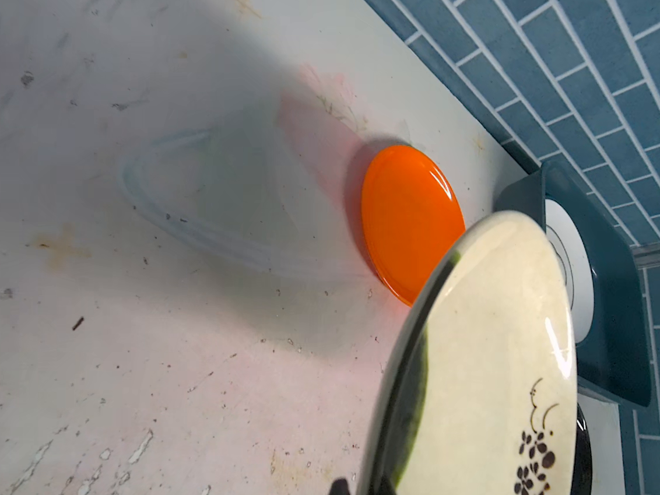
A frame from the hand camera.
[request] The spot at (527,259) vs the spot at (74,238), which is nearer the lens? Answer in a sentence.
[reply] Weighing the spot at (527,259) against the spot at (74,238) for camera distance, the nearer is the spot at (527,259).
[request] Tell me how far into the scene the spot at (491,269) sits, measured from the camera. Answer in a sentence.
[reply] The depth at the spot at (491,269) is 133 mm.
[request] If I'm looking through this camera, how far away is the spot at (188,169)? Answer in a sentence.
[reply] From the viewpoint of this photo, the spot at (188,169) is 264 mm away.
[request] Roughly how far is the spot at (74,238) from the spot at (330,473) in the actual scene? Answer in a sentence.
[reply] The distance of the spot at (74,238) from the spot at (330,473) is about 215 mm.
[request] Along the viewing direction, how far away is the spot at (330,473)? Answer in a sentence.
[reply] Along the camera's viewing axis, the spot at (330,473) is 276 mm out.
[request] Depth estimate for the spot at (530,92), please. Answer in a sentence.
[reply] The spot at (530,92) lies at roughly 502 mm from the camera.
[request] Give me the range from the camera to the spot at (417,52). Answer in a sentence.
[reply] In this image, the depth of the spot at (417,52) is roughly 488 mm.
